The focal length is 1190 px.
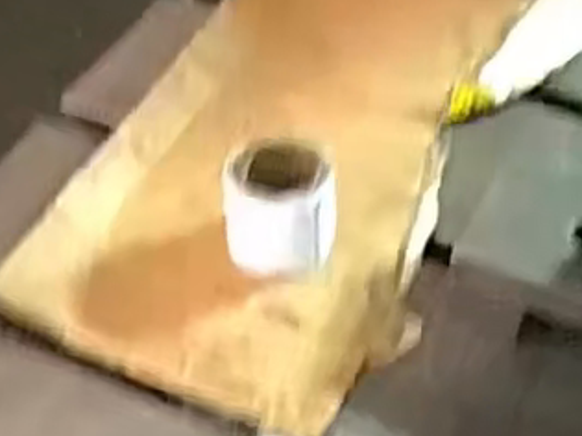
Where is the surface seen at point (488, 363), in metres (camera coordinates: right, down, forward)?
(0.104, 0.076, 0.628)

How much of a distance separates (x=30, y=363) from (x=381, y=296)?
0.189m

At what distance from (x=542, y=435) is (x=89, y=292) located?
250 mm

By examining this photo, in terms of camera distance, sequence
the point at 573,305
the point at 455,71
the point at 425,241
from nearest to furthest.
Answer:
the point at 573,305, the point at 425,241, the point at 455,71

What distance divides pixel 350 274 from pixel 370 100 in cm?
14.0

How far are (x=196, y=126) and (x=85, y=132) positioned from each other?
7.6cm

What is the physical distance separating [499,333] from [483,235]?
0.191 feet

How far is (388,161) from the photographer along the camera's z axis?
28.22 inches

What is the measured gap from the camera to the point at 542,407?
61.0cm

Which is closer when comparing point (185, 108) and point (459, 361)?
point (459, 361)

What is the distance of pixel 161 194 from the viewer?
2.322ft

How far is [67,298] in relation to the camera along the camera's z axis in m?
0.645

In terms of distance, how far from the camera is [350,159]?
719 mm

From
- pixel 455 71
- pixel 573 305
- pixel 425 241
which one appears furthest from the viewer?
pixel 455 71

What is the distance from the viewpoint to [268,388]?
1.998 feet

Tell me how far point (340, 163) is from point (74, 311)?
184 mm

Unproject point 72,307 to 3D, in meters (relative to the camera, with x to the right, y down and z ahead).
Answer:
(-0.117, 0.048, 0.642)

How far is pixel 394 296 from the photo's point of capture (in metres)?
0.649

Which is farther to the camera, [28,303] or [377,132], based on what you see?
[377,132]

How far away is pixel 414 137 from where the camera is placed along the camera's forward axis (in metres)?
0.729

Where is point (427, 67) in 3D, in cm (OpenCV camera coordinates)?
(8.7, -9.6, 76.1)

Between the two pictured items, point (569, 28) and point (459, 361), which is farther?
point (569, 28)

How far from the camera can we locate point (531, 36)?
778 mm
